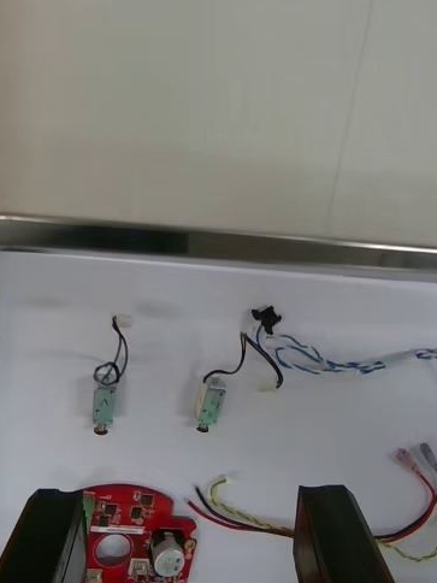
Work out how far the spot at pixel (348, 21) is from the camera's viewpoint. Measure in metres. -> 0.206
Who's closer to the camera, the spot at pixel (325, 219) or the spot at pixel (49, 69)? -> spot at pixel (49, 69)
Compute the norm of the vector from the spot at pixel (188, 194) to the spot at pixel (232, 567). Measure in metres. -> 0.221
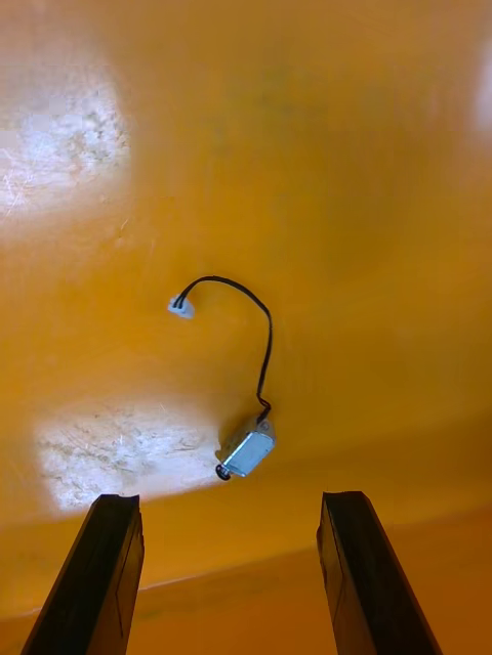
Work out how far the spot at pixel (467, 137) is from the camera's viewpoint. Measure in metres. -> 0.122
Who's closer to the camera, the spot at pixel (468, 93) or the spot at pixel (16, 463)? -> spot at pixel (468, 93)
Compute the norm of the vector from the spot at pixel (467, 137) to the spot at pixel (16, 463). Measure in metres. -> 0.190
